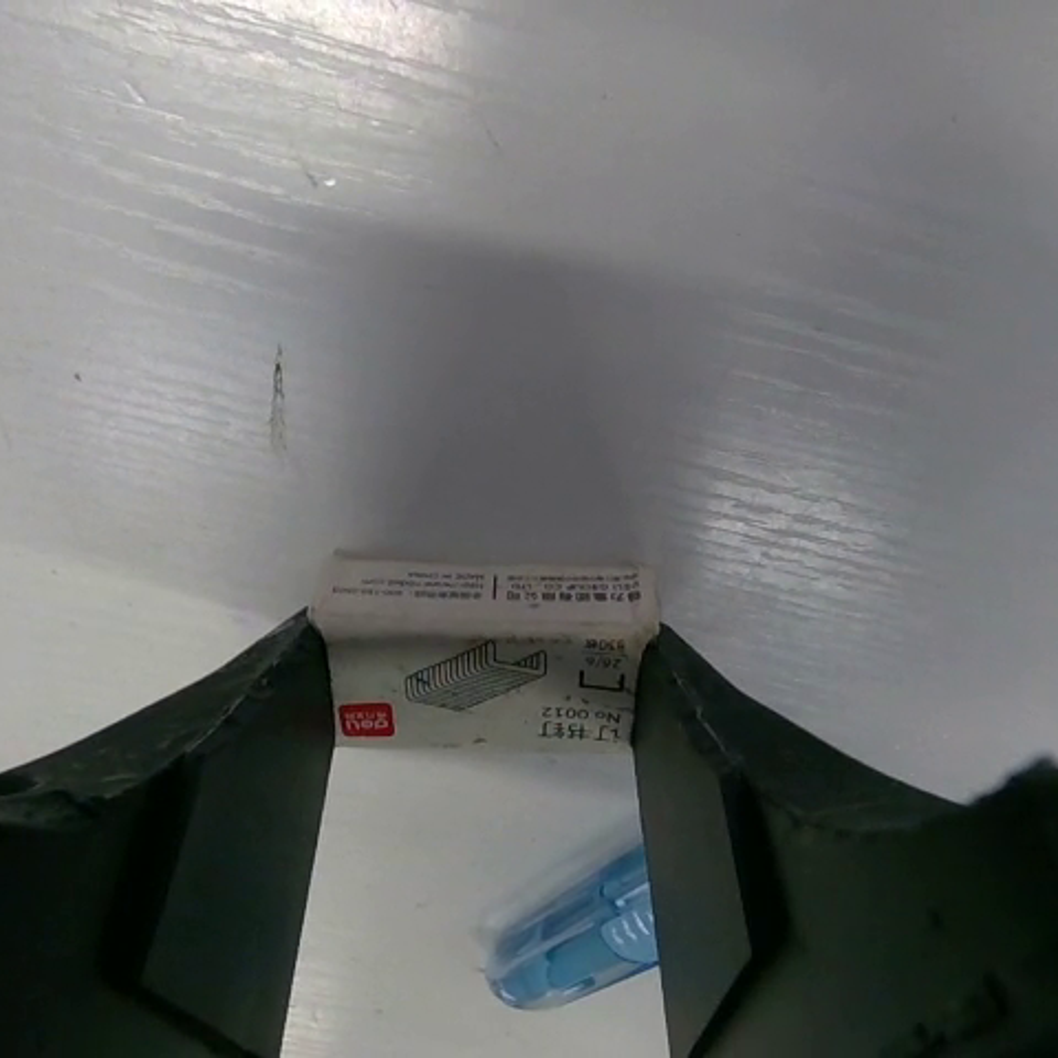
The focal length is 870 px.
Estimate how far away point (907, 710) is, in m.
0.16
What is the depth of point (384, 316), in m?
0.12
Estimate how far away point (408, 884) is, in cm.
19.2
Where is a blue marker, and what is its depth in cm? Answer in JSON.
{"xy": [576, 937], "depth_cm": 18.5}
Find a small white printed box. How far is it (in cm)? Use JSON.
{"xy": [488, 653], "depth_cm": 13.5}
